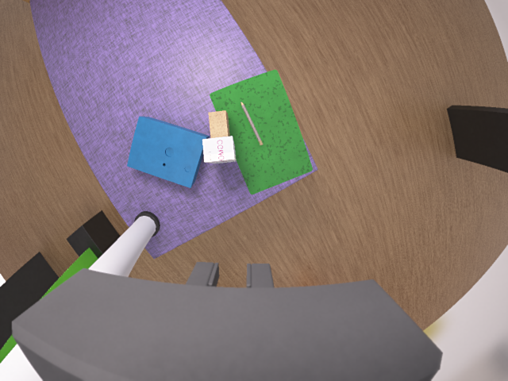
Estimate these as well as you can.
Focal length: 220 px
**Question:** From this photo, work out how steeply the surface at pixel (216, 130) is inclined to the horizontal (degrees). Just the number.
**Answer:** 0

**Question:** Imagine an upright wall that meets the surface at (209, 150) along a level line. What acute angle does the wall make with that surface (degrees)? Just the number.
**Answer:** 79

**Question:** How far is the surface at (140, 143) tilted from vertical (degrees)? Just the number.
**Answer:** 90

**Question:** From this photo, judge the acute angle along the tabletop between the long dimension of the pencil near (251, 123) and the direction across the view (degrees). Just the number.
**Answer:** 65

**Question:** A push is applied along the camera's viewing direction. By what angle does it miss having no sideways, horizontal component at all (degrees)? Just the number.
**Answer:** 17

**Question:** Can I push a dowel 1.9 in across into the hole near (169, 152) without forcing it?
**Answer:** Nope

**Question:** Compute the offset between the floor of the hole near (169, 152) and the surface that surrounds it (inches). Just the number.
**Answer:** 0.2

